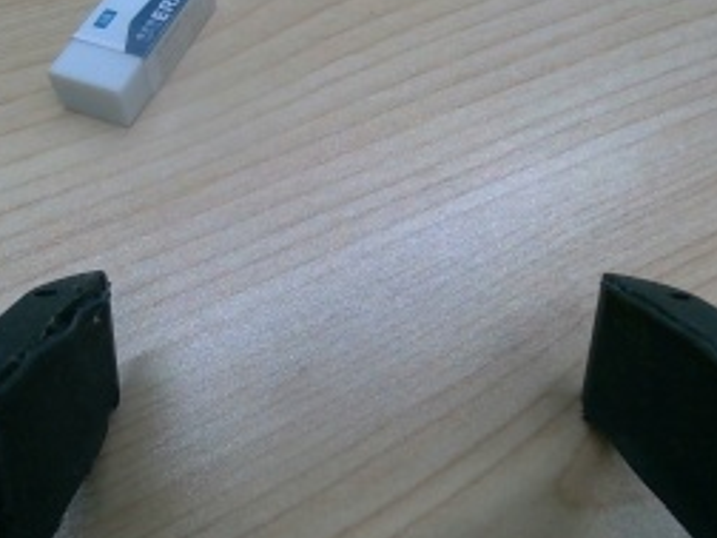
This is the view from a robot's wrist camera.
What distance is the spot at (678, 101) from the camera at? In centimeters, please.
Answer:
~14.3 cm
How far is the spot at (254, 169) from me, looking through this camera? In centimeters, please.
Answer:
~12.3 cm
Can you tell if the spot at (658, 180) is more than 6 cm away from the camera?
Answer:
yes
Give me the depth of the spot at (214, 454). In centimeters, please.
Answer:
~9.6 cm
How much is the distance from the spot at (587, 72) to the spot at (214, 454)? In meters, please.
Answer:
~0.115 m
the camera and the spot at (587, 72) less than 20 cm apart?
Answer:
yes
